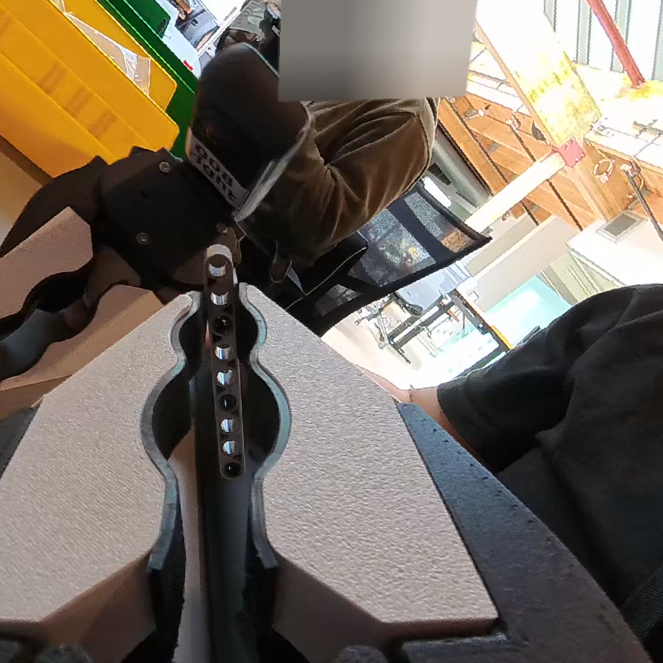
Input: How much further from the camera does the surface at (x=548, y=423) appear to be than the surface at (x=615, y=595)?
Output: About 112 millimetres
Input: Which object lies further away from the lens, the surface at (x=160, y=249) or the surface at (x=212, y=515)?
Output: The surface at (x=212, y=515)
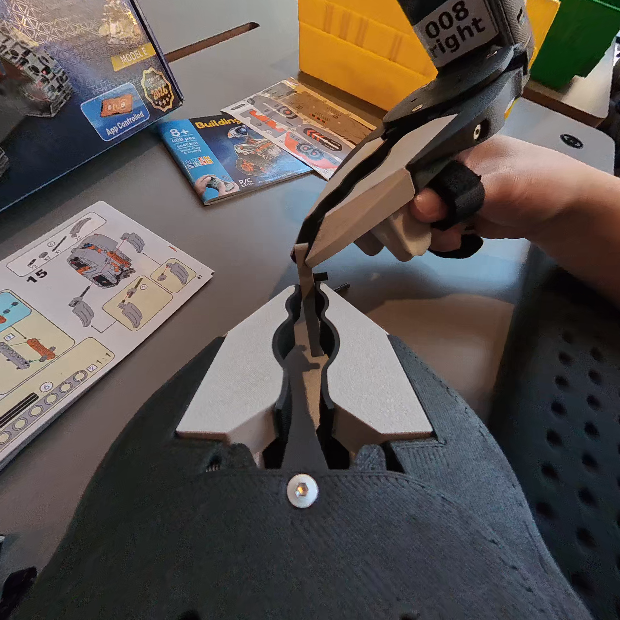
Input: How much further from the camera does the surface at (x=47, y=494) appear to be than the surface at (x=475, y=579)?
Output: About 99 millimetres
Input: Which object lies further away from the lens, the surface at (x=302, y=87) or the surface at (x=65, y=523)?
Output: The surface at (x=302, y=87)
